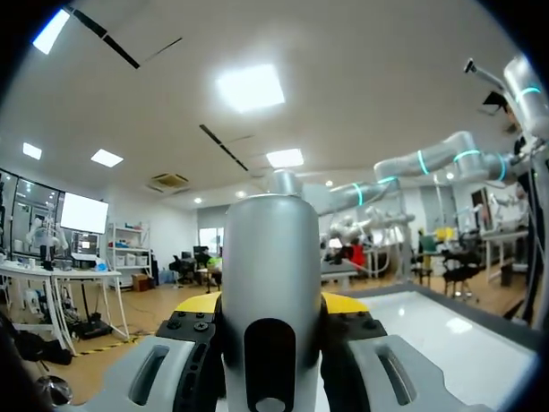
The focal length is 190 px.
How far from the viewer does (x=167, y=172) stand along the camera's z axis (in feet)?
11.601

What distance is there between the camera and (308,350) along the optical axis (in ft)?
0.217

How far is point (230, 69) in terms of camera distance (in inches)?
59.93

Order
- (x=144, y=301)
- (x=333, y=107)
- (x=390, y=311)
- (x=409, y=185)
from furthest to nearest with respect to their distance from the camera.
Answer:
1. (x=409, y=185)
2. (x=144, y=301)
3. (x=333, y=107)
4. (x=390, y=311)

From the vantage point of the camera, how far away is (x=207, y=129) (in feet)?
8.032

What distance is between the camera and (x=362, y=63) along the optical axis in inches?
54.84

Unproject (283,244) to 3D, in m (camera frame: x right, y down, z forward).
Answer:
(0.004, 0.016, 0.078)

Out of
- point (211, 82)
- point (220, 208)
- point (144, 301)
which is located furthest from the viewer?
point (220, 208)

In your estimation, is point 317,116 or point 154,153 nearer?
point 317,116

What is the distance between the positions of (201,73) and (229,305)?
7.021ft

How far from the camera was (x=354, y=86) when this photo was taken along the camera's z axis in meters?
1.750

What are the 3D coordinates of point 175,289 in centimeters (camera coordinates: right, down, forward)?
(-241.2, 200.2, 381.4)

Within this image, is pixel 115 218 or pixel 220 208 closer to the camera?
pixel 115 218

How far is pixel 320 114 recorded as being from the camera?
90.72 inches

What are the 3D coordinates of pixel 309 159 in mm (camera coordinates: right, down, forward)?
(677, -901, 3583)

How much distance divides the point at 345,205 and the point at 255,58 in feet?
5.461

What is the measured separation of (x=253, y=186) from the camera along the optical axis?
15.597 ft

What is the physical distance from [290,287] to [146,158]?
3.783 m

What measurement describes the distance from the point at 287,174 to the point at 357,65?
1818 millimetres

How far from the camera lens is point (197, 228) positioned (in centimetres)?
571.6

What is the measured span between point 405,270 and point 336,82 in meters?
2.334

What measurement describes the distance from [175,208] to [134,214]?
4.773ft
